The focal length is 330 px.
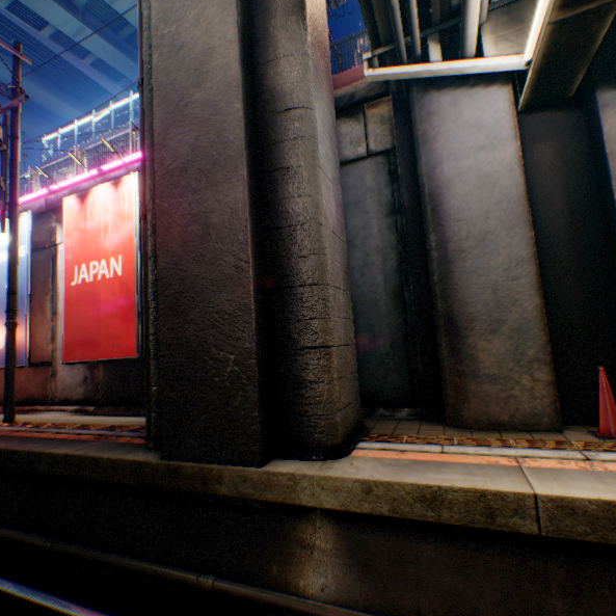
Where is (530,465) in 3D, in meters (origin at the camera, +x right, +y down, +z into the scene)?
(2.22, 1.57, 3.31)

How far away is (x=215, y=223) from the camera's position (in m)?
4.32

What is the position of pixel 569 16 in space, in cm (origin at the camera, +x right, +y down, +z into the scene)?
(276, -308, 350)

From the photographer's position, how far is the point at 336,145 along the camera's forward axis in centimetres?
542

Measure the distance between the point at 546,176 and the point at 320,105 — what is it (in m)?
3.46

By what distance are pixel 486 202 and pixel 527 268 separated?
1104 mm

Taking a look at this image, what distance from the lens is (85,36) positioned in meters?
28.8

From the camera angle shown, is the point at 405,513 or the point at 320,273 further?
the point at 320,273

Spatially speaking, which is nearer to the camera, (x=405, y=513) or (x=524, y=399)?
(x=405, y=513)

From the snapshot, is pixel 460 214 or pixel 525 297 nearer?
pixel 525 297

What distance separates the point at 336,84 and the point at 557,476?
7.76m

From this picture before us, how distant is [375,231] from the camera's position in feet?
20.6

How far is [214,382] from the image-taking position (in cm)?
415

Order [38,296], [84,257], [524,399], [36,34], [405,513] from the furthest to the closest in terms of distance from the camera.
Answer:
[36,34]
[38,296]
[84,257]
[524,399]
[405,513]

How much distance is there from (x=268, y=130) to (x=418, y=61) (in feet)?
8.37

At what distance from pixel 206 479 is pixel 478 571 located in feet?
9.69

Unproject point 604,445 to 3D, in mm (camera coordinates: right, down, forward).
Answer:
(3275, 1515, 3671)

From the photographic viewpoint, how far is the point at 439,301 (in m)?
5.04

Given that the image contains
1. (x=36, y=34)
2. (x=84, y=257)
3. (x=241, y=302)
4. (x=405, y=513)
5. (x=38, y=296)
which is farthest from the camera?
(x=36, y=34)

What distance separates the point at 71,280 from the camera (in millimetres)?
8572

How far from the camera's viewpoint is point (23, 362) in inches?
359

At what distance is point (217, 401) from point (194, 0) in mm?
5610

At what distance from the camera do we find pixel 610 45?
436 cm
